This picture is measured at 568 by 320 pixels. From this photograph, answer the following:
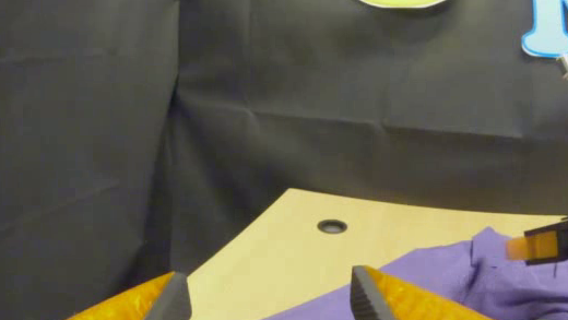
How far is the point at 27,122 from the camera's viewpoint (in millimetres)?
627

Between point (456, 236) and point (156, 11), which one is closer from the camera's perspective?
point (456, 236)

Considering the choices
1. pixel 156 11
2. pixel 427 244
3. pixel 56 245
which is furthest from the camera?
pixel 156 11

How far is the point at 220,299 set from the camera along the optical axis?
430mm

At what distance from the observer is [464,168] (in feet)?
2.310

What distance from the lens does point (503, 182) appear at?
0.671 m

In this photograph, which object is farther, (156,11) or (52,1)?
(156,11)

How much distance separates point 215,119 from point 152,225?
1.438ft

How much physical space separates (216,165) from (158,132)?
0.214 metres

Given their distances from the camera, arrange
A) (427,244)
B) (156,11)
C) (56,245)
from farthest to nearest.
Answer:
(156,11) → (56,245) → (427,244)

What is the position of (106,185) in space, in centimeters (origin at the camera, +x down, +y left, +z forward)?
(9.0, 47.6, 85.8)

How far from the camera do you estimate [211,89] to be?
97.1cm

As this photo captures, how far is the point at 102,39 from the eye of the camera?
76.7 centimetres

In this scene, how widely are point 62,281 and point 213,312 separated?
602 mm

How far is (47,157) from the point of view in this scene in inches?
27.00

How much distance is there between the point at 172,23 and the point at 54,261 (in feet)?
2.832

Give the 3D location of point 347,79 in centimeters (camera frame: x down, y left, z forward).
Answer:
(-21.0, -15.1, 78.2)

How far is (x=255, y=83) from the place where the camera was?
2.952ft

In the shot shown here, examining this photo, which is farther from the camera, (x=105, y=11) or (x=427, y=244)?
(x=105, y=11)

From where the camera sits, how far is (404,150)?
759 mm

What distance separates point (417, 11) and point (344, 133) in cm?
36.6

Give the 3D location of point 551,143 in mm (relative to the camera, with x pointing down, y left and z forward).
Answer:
(-16, -581, 598)

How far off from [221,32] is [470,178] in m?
0.785
